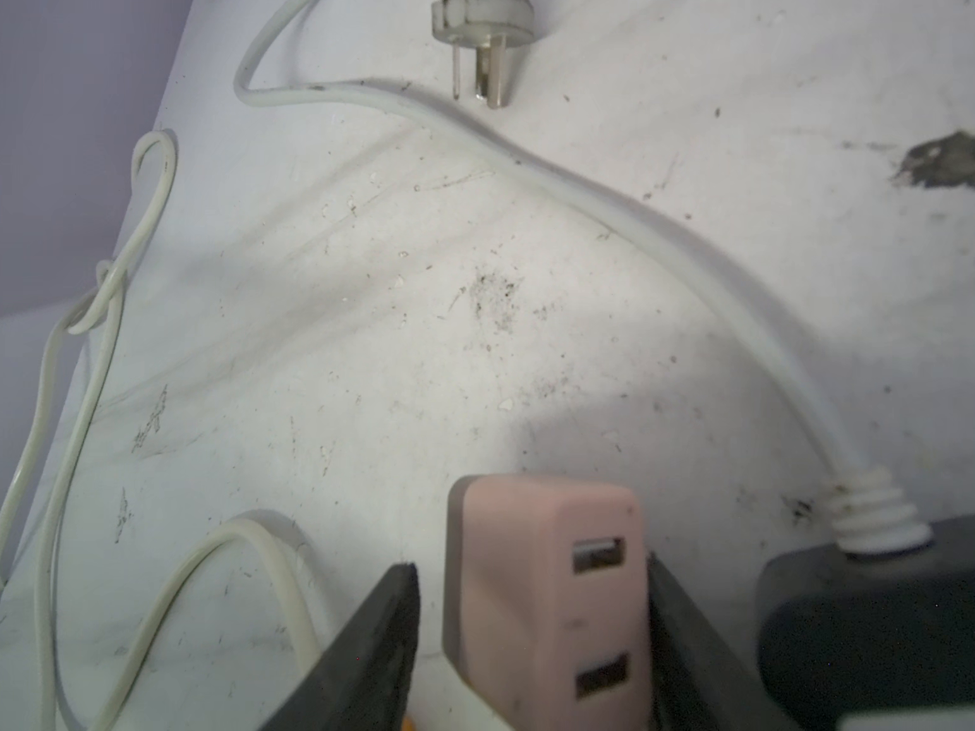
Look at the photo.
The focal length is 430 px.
If the gripper must move toward the black strip, should it shift right or left in this view?
Right.

If we want the pink plug at pixel 544,595 and the black strip less likely to touch, which way should the pink plug at pixel 544,595 be nudged sideways in the picture, left or right?
Left.

Would it be a mistake to say the loose plug at pixel 480,19 is farther from the camera than the black strip?
No.

If an editor dragged the two together until they overlapped, respecting occlusion by depth, which of the black strip or the loose plug at pixel 480,19 would stay fully visible?
The black strip.

